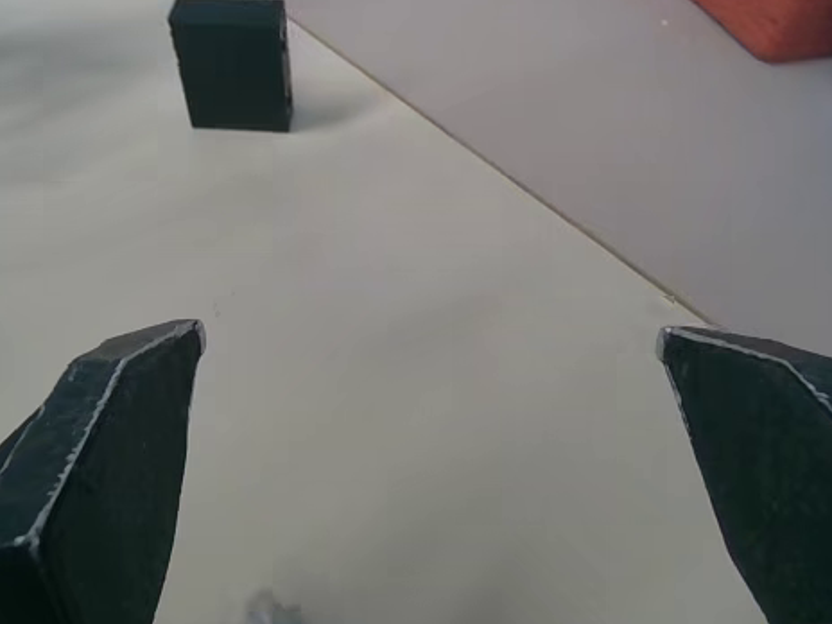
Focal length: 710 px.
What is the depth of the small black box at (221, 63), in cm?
27.2
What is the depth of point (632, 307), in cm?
24.0
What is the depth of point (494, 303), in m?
0.24
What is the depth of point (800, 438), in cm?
7.2
